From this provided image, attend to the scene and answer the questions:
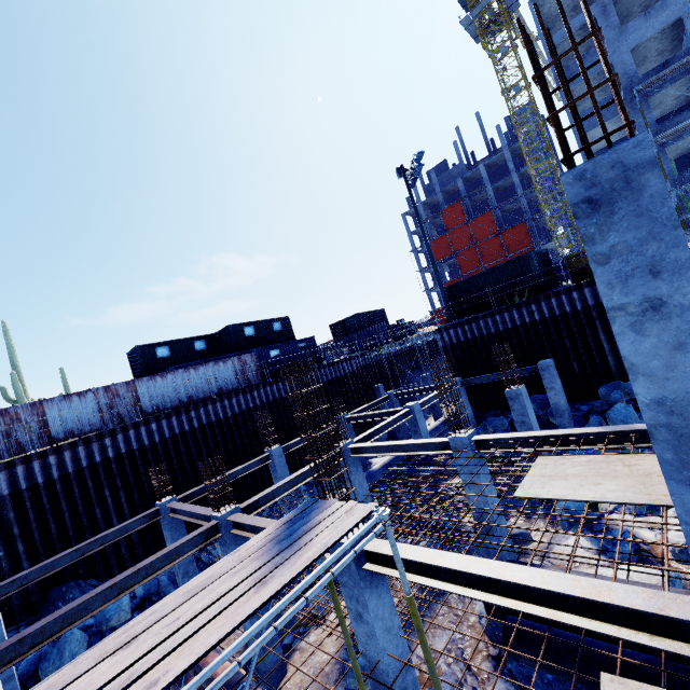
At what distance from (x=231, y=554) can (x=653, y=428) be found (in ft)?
15.0

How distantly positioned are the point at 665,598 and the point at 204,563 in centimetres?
1653

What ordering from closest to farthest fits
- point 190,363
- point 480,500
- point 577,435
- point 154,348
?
point 577,435, point 480,500, point 190,363, point 154,348

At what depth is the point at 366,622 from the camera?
5.95m

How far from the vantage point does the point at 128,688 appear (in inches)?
101

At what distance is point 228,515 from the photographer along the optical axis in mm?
9461

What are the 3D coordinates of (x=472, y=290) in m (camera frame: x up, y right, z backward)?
(3.59, 8.43, -22.77)

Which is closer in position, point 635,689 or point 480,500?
point 635,689

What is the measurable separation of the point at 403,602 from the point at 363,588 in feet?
18.9

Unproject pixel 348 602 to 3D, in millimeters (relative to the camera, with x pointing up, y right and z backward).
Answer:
(-4603, 68, -6176)

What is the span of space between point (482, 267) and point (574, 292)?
42.3m

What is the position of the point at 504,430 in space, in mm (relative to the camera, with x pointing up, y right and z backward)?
(-4817, 8938, -19391)

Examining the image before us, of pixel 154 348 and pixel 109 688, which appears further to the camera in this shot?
pixel 154 348

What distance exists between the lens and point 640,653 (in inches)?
217

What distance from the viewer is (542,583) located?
4000 millimetres

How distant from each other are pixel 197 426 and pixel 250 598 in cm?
1740

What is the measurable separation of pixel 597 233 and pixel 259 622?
4.33m

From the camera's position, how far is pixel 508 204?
55.1 meters

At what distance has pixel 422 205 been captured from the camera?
2542 inches

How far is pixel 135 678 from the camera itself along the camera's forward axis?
2.60m

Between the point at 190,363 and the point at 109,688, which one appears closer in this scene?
the point at 109,688

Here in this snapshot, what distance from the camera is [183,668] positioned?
2.53 meters

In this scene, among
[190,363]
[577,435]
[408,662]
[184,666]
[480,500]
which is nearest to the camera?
[184,666]
